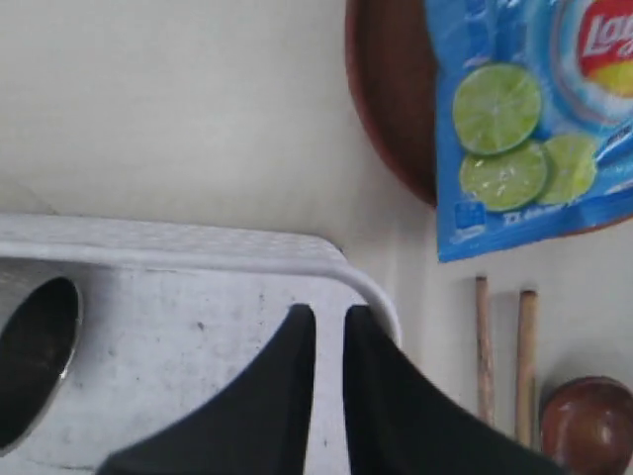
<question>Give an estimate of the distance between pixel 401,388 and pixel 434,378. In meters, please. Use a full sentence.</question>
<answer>distance from pixel 401,388 to pixel 434,378 is roughly 0.140 metres</answer>
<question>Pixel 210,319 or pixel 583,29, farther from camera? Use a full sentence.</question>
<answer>Of pixel 210,319 and pixel 583,29, the more distant from the viewpoint is pixel 210,319.</answer>
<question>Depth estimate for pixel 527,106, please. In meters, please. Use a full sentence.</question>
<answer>Along the camera's viewing axis, pixel 527,106 is 0.150 metres out.</answer>
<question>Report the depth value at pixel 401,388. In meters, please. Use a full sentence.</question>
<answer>From the lens, pixel 401,388 is about 0.079 metres away.</answer>
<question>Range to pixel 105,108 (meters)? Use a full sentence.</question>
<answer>Pixel 105,108 sits 0.194 metres from the camera.</answer>
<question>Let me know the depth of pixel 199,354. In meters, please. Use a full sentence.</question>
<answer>From the lens, pixel 199,354 is about 0.206 metres away.</answer>
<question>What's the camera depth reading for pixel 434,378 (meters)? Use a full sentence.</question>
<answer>The camera is separated from pixel 434,378 by 0.208 metres.</answer>
